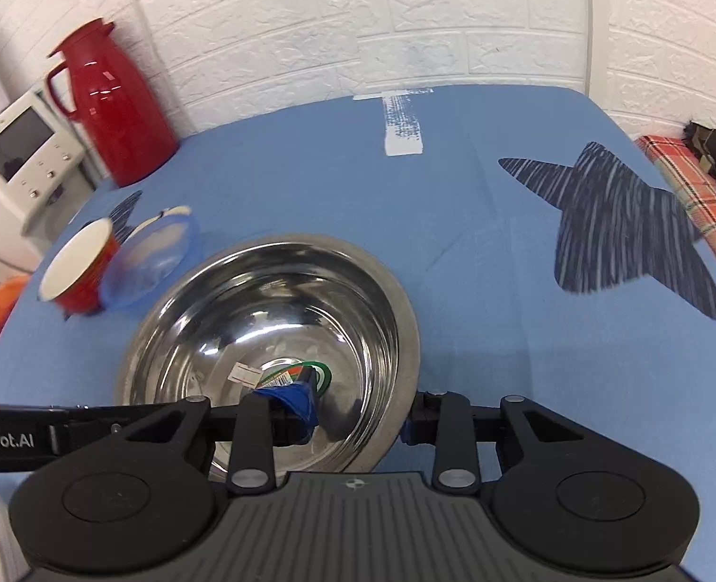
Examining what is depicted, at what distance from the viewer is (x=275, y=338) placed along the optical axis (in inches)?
6.88

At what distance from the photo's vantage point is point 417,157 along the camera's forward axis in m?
0.33

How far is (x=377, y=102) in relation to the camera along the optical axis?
1.454 feet

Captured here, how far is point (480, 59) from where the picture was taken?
1.340 ft

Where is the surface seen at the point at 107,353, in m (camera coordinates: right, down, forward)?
(-0.222, 0.056, 0.252)

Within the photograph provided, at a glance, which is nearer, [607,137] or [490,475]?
[490,475]

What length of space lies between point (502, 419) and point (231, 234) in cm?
29.0

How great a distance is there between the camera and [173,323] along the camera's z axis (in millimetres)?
160

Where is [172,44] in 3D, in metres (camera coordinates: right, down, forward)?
(-0.299, -0.398, 0.406)

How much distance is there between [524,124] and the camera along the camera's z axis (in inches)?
13.39

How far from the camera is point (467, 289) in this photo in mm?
219

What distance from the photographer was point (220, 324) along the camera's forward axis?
0.568 ft

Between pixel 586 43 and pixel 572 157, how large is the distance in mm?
271

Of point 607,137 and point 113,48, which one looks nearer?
point 607,137

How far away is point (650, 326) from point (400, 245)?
190mm

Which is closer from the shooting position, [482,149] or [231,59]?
[482,149]

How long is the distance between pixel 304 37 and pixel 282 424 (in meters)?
0.52
